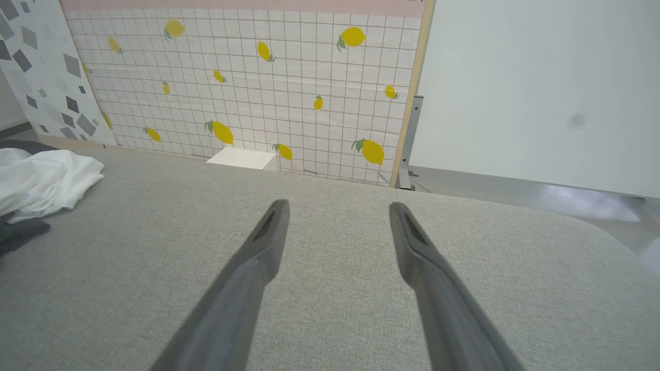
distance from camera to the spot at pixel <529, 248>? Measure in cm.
32.5

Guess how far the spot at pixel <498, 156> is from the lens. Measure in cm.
101.4

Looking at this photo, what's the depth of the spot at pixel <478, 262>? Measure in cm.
29.8

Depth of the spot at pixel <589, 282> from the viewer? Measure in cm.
28.5

